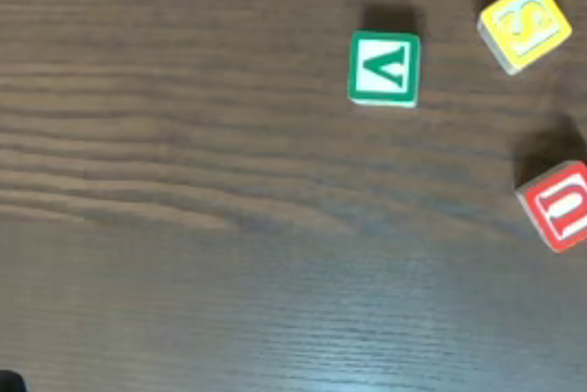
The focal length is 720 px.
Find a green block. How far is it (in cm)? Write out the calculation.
Location: (381, 51)
Opposite edges: (382, 103), (386, 33)
Size in the image = sqrt((386 - 382)^2 + (103 - 33)^2) = 70 px
Physical size: about 3.1 cm
Depth = focal length * physical size / size in the image = 720 * 3.1 / 70 = 31.9 cm
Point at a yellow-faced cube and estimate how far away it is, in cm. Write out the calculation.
Location: (524, 27)
Opposite edges: (492, 47), (556, 4)
Size in the image = sqrt((556 - 492)^2 + (47 - 4)^2) = 77 px
Physical size: about 3.4 cm
Depth = focal length * physical size / size in the image = 720 * 3.4 / 77 = 31.8 cm
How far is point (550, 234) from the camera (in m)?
0.312
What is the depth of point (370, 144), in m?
0.349
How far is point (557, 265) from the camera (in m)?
0.341
